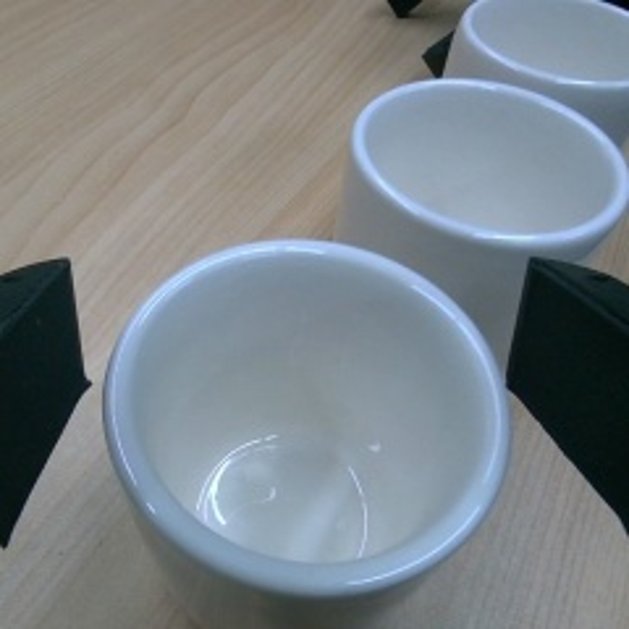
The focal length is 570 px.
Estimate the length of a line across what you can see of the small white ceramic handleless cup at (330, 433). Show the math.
True size ≈ 6.1 cm
Endpoints: (106, 433), (509, 433)
Size in pixels = 509 - 106 = 403 px
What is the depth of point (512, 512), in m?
0.149
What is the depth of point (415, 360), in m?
0.109
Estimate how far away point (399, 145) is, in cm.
15.2
